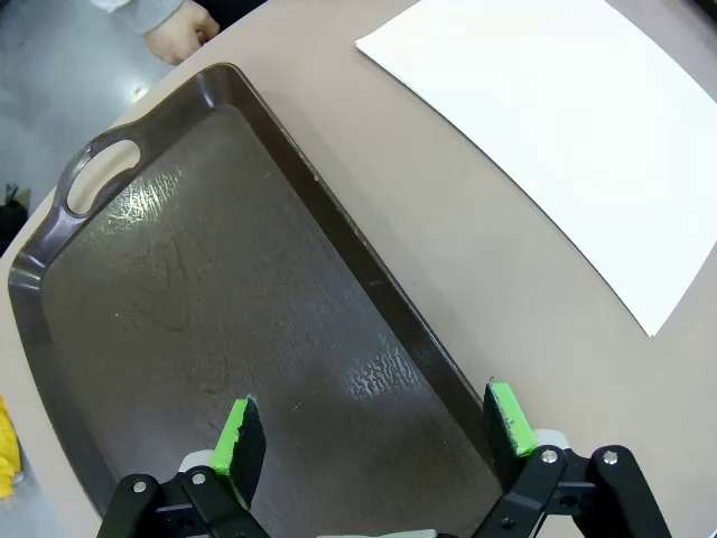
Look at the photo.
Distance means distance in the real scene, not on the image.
<question>Checking: how far is pixel 495,369 from pixel 347,59?</question>
<answer>24.2 centimetres</answer>
<question>From where this photo was taken, how far away is pixel 495,369?</question>
<answer>23.2 centimetres</answer>
<question>Tell me the distance from the viewpoint to pixel 61,210.</question>
<answer>28.1 centimetres</answer>
<question>what is distance of pixel 347,59 to the camera</question>
<answer>27.7 centimetres</answer>
